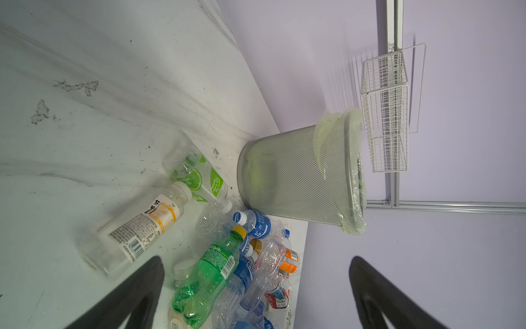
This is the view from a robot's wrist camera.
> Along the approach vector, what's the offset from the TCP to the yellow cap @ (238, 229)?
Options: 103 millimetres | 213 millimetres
213 millimetres
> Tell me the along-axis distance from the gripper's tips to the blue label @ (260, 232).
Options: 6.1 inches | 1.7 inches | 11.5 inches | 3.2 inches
11.5 inches
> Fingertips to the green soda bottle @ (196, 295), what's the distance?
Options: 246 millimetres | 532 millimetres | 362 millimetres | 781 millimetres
246 millimetres
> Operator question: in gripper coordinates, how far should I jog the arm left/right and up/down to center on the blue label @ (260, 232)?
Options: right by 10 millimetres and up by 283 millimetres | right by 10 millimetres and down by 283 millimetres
right by 10 millimetres and down by 283 millimetres
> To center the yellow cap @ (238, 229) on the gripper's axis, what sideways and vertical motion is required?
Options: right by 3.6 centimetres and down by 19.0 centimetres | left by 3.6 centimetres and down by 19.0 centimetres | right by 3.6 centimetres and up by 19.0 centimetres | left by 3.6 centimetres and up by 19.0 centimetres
left by 3.6 centimetres and down by 19.0 centimetres
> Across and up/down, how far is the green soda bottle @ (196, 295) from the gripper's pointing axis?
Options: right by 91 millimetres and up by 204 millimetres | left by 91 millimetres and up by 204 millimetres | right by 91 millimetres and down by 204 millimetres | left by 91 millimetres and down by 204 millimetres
left by 91 millimetres and down by 204 millimetres
